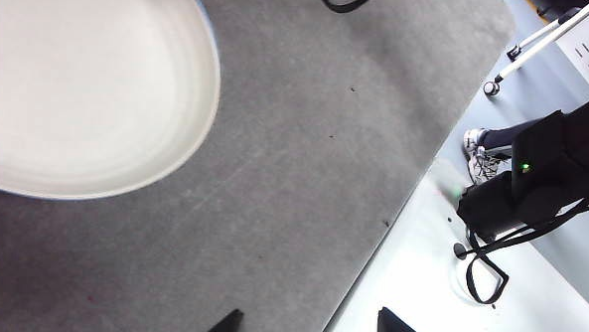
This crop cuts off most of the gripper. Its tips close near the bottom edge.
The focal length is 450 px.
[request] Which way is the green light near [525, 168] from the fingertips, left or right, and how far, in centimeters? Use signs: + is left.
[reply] -22.3
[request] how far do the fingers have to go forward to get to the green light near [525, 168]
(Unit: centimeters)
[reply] 35.8
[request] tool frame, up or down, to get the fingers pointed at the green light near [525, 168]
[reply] down
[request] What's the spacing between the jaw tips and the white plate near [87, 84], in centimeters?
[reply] 25.1
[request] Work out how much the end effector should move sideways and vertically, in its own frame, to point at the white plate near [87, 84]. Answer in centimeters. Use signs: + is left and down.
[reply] [14.6, -4.6]
